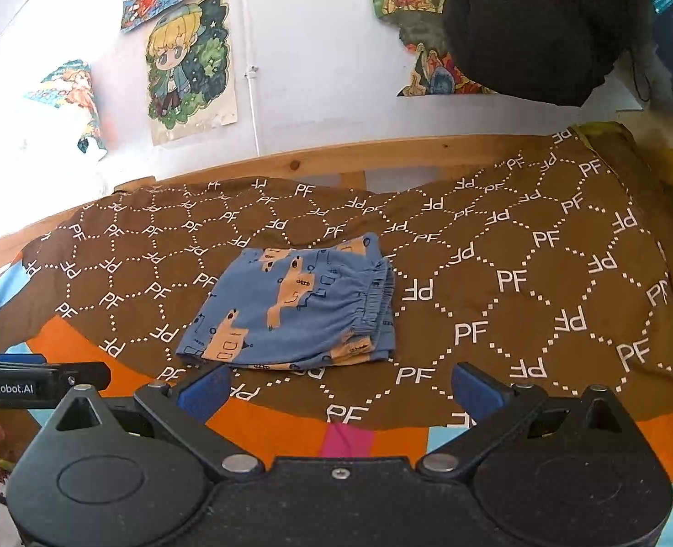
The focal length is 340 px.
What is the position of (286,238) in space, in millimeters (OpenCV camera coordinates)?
(-81, -57, 548)

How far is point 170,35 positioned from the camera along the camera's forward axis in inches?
25.18

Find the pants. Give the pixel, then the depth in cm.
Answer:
(292, 310), 35.5 cm

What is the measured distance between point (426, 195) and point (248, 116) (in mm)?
435

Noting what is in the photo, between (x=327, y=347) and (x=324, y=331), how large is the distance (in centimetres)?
1.7

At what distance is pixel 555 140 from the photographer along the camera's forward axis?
42.0 cm

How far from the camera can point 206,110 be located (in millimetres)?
696

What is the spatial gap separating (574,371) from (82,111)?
1056mm

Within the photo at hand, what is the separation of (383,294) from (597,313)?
219 mm

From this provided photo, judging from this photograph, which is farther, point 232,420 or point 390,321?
point 390,321

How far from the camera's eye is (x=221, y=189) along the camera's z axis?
675 mm

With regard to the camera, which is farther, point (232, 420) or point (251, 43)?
point (251, 43)

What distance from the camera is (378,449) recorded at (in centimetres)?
21.3

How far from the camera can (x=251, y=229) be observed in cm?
56.7

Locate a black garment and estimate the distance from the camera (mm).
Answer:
(534, 31), 283 mm

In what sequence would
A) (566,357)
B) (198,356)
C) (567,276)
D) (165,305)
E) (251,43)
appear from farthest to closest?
(251,43) > (165,305) > (198,356) > (567,276) > (566,357)

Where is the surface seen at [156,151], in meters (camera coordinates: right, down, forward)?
(-0.464, -0.318, 0.756)

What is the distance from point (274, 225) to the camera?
1.855 ft

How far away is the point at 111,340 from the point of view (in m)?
0.358
